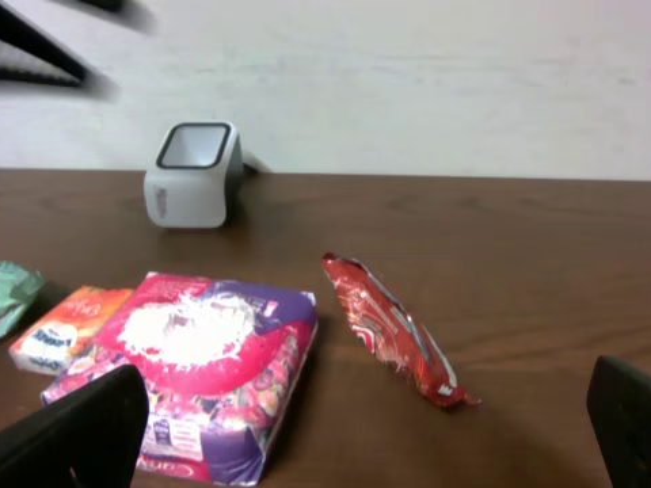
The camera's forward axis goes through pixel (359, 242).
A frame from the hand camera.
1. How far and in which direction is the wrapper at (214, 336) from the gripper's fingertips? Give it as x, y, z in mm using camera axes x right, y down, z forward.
(-84, 20, 160)
